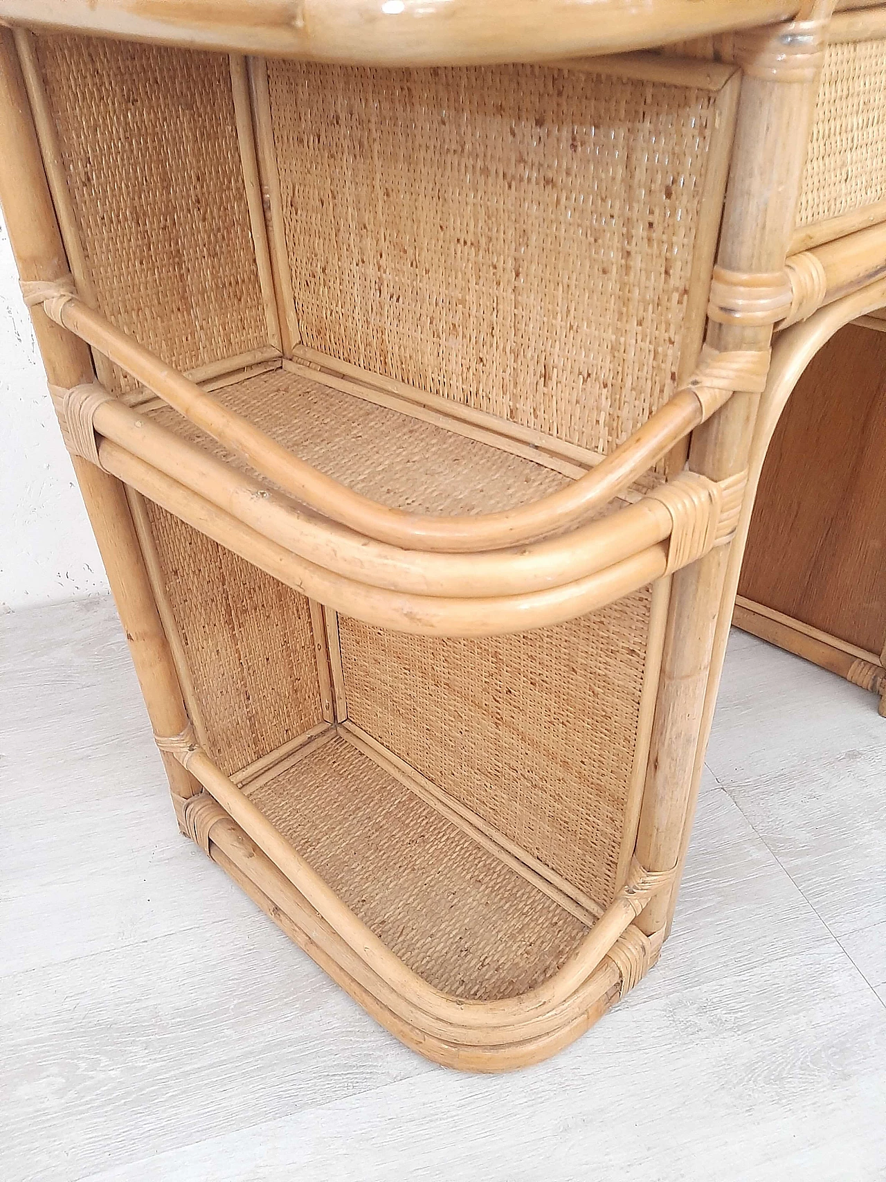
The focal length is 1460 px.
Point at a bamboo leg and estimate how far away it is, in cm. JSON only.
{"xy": [722, 435], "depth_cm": 94.9}
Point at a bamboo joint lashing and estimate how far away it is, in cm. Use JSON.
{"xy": [689, 516], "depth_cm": 94.5}
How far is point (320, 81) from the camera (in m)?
1.09
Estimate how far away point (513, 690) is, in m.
1.24
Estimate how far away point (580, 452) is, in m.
1.06
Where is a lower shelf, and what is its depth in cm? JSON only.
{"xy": [417, 909], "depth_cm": 129.6}
